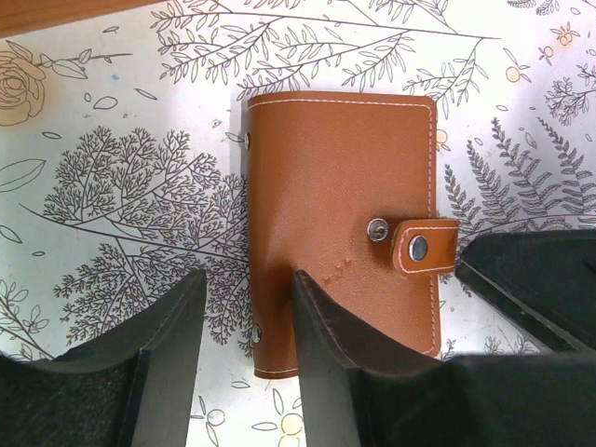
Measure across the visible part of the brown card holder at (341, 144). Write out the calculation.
True size ≈ 8.2 cm
Edge pixels: (248, 236), (457, 230)
Apparent size = √((457 − 248)² + (236 − 230)²) = 209 px
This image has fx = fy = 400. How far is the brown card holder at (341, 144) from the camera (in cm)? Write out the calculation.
Distance from the camera = focal length × true size ÷ apparent size = 400 × 8.2 ÷ 209 = 15.7 cm
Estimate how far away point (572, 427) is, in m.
0.03
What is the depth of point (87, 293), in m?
0.14
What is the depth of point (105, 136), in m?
0.15
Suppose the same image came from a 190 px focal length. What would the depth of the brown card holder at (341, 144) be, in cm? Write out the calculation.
Distance from the camera = focal length × true size ÷ apparent size = 190 × 8.2 ÷ 209 = 7.5 cm
